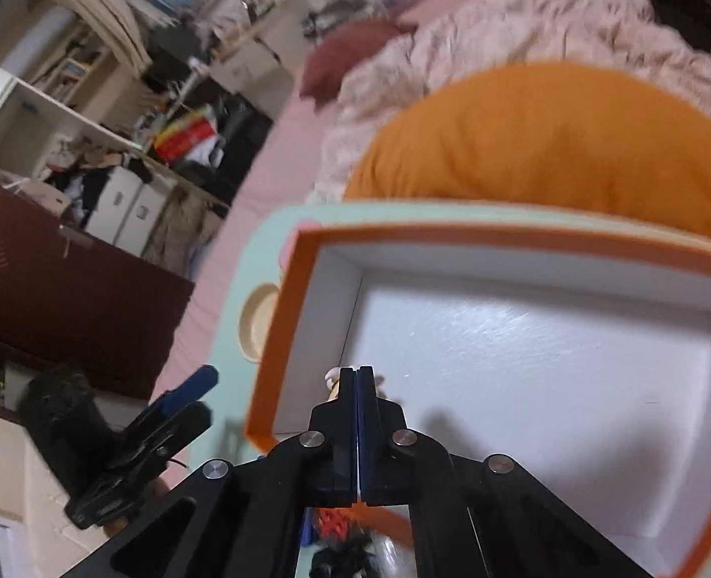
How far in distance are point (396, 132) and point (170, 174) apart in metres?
1.67

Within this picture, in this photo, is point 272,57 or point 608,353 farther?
point 272,57

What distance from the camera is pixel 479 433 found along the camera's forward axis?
0.15m

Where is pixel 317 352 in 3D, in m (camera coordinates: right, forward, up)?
(-0.026, 0.202, -0.042)

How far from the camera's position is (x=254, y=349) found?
0.967 ft

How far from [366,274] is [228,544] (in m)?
0.19

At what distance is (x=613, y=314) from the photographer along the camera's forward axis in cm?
11.9

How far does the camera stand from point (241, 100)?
1.32 metres

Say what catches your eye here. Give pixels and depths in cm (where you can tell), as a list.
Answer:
- orange cushion (542, 143): 14.6 cm
- small toy keychain (333, 382)

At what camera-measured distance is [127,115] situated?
129.8 centimetres

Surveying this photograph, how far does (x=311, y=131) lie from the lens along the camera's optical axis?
77.8 cm

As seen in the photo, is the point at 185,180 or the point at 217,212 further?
the point at 217,212

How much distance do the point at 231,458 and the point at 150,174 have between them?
1.68 meters

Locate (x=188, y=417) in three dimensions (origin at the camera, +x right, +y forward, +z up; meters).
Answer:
(-0.100, 0.153, -0.076)

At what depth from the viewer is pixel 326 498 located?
0.06 m

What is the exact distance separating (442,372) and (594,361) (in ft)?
0.30

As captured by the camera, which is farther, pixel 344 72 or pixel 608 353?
pixel 344 72

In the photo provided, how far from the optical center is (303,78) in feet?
2.56
